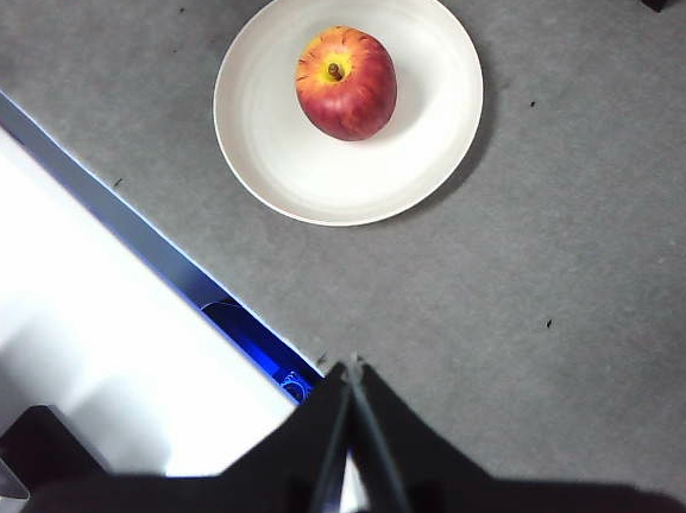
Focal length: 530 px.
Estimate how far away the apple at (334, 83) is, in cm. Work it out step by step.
Real size ~ 6.9 cm
Edge pixels: (295, 83), (396, 83)
Size in pixels = 396 - 295 = 101 px
Depth = focal length * real size / size in pixels = 530 * 6.9 / 101 = 36.2 cm
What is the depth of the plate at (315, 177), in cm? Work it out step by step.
Real size ~ 20.2 cm
Edge pixels: (213, 106), (480, 106)
Size in pixels = 480 - 213 = 267 px
Depth = focal length * real size / size in pixels = 530 * 20.2 / 267 = 40.1 cm
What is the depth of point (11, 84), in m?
0.458
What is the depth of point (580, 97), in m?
0.401
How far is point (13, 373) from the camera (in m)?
0.411
